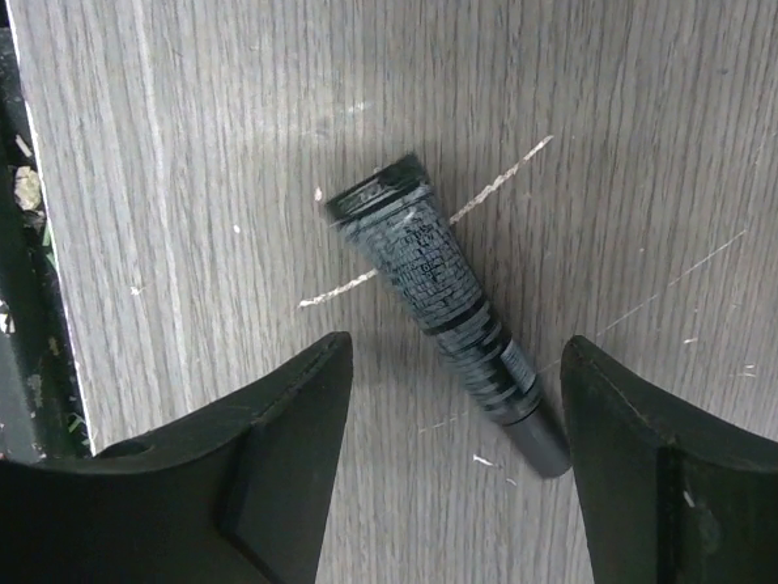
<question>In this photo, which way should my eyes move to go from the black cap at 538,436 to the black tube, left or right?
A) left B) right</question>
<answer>A</answer>
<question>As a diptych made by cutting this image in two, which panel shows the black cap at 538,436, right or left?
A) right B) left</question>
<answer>A</answer>
